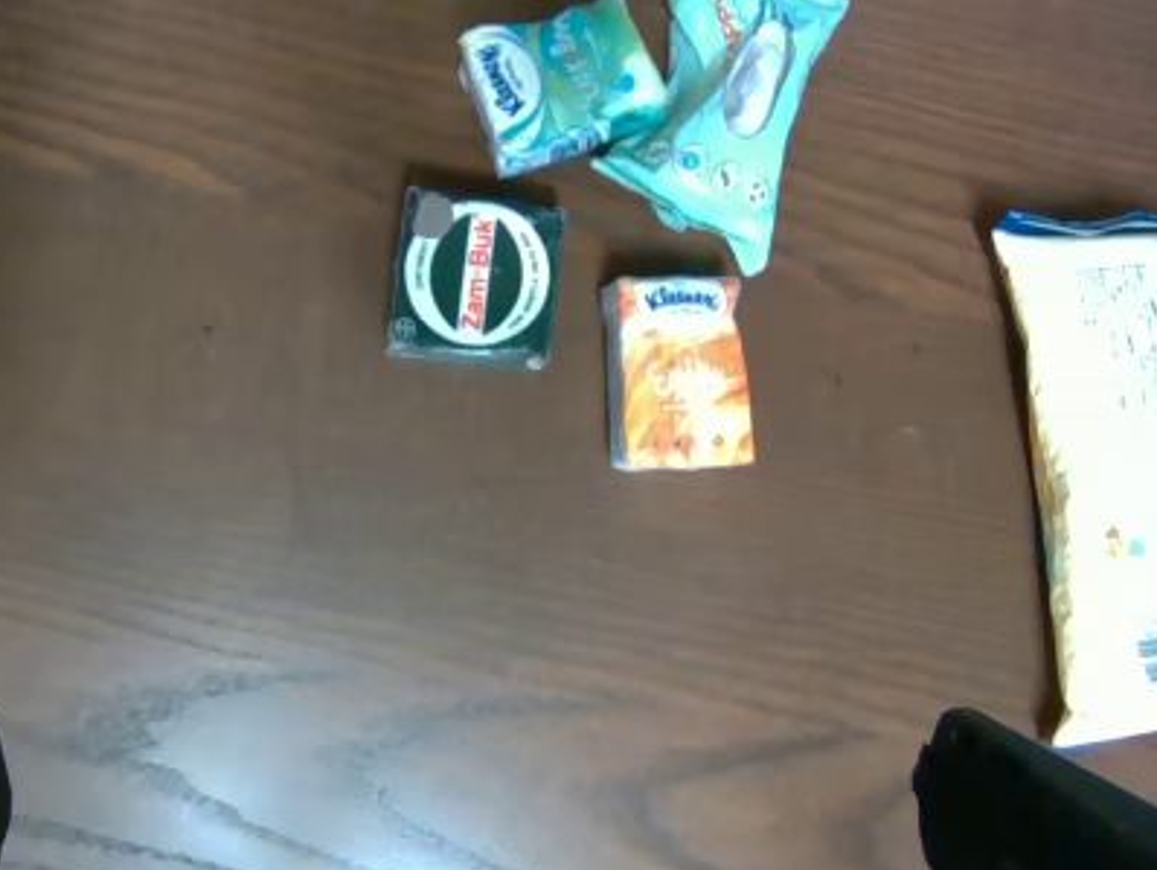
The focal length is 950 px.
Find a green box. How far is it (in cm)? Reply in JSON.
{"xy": [484, 242], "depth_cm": 36.2}
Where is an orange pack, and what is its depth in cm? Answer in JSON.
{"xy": [675, 353], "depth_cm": 35.6}
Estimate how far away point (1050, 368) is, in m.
0.387
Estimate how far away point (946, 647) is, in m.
0.393
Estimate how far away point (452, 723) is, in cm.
37.3
